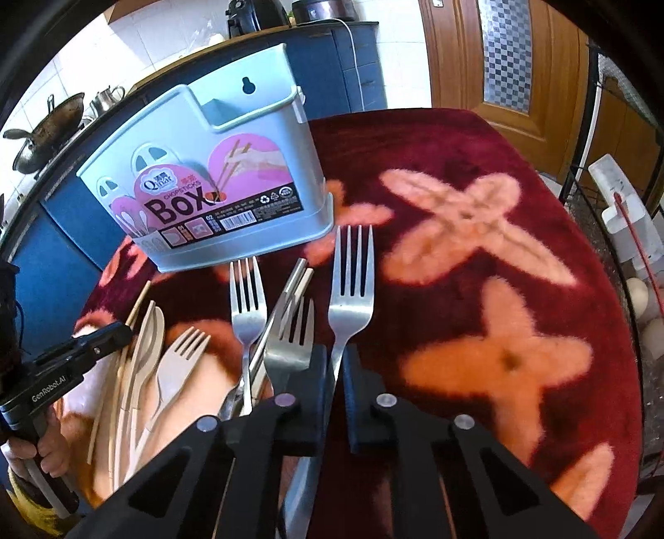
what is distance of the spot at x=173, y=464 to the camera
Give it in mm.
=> 47
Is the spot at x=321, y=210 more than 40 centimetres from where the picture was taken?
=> No
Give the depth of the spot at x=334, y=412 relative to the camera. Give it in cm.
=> 11.0
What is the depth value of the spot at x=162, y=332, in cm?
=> 15.3
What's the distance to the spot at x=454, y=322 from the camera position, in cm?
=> 12.1
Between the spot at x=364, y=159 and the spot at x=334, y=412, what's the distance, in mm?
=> 239
